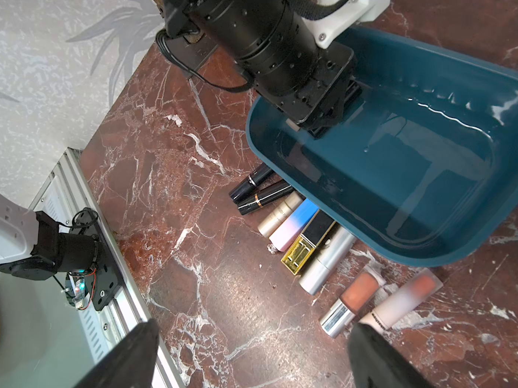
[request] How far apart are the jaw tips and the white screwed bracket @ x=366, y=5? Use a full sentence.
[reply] Distance from the claw tips to the white screwed bracket @ x=366, y=5 is estimated at 25.1 cm.
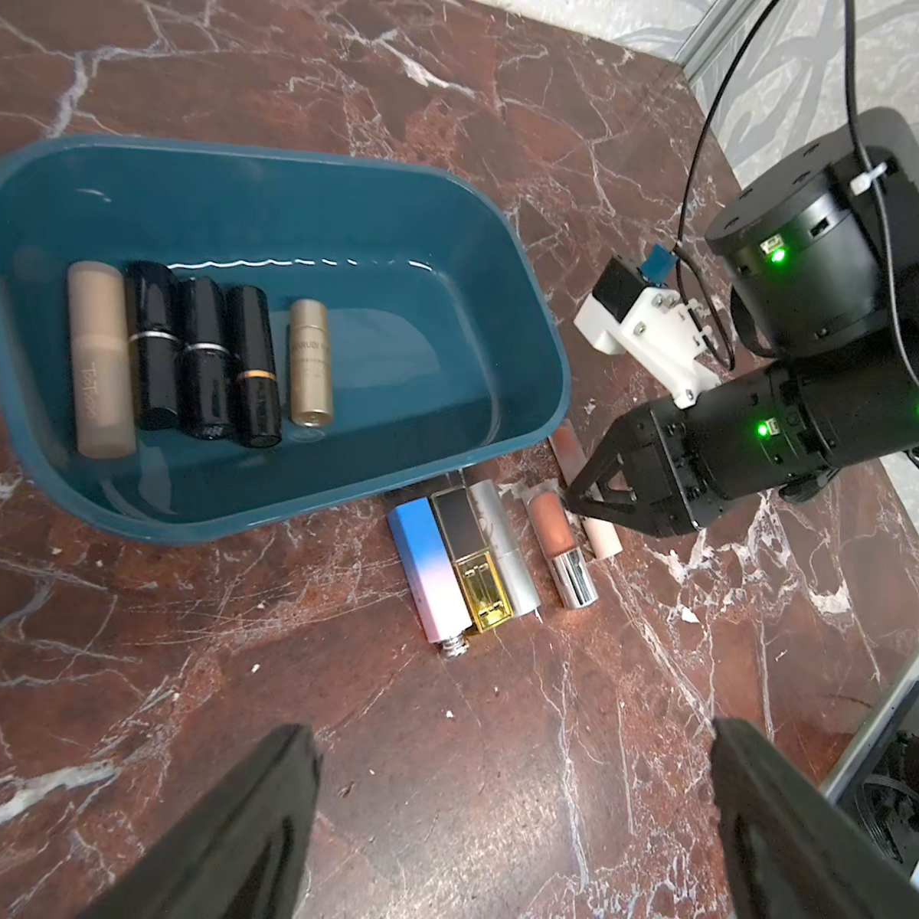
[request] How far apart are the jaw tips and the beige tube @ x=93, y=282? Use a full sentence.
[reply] Distance from the claw tips to the beige tube @ x=93, y=282 is estimated at 26.5 cm.
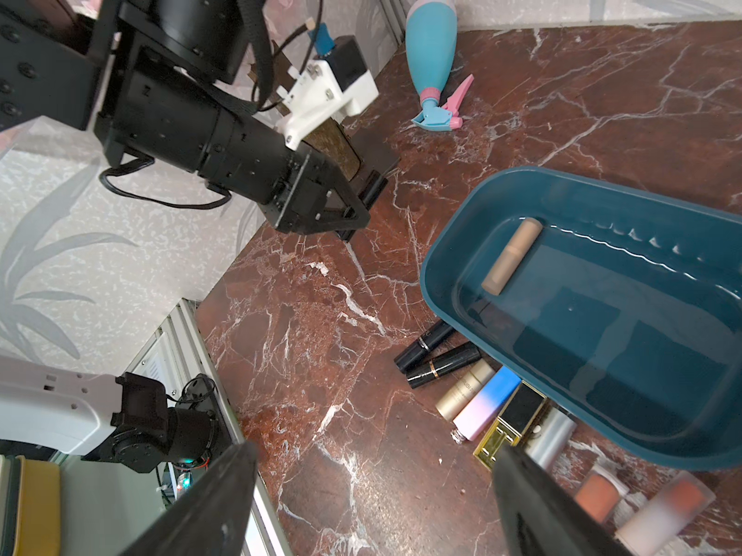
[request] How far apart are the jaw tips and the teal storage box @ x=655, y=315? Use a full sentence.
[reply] Distance from the claw tips to the teal storage box @ x=655, y=315 is estimated at 28.9 cm.
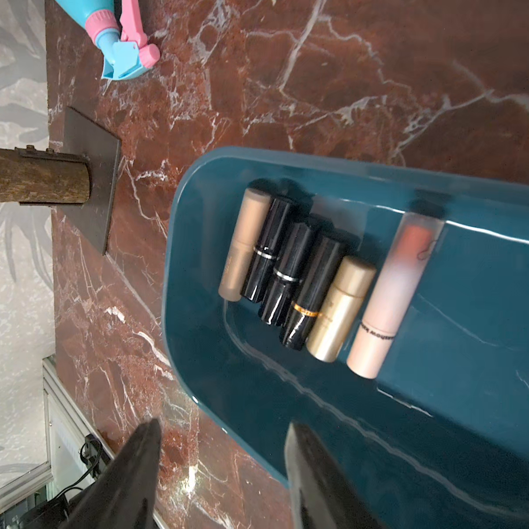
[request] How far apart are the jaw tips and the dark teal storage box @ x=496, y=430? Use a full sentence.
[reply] Distance from the claw tips to the dark teal storage box @ x=496, y=430 is estimated at 15.8 cm.
